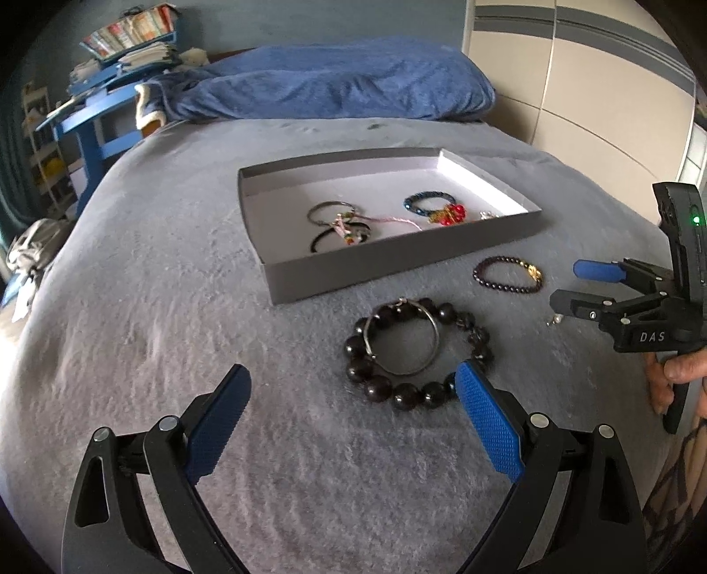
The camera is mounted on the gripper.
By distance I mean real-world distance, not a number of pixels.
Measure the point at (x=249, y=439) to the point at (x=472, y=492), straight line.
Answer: 11.1 cm
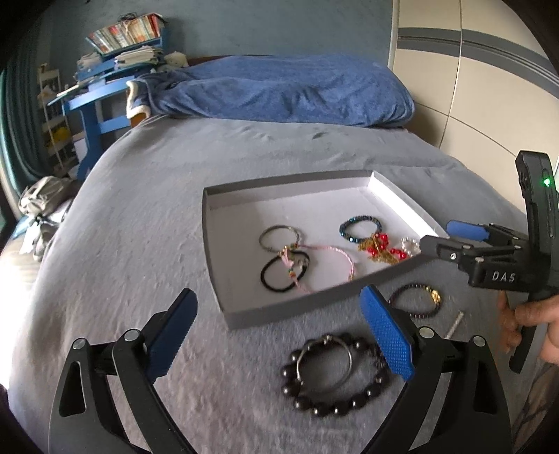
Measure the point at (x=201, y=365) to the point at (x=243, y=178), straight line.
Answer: 30.9 cm
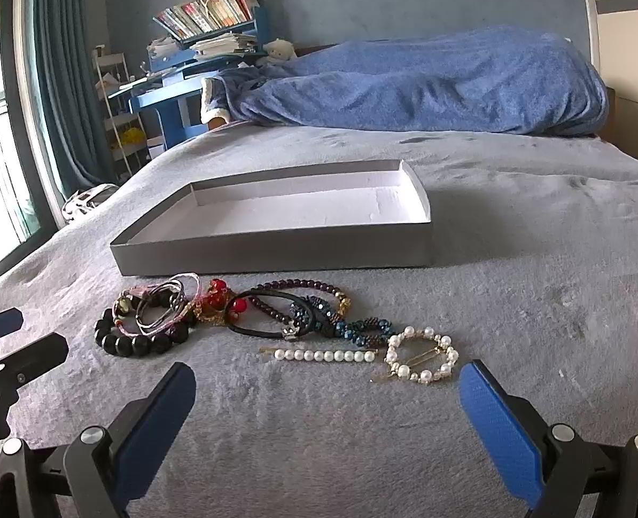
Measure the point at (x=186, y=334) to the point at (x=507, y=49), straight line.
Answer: 118.0 cm
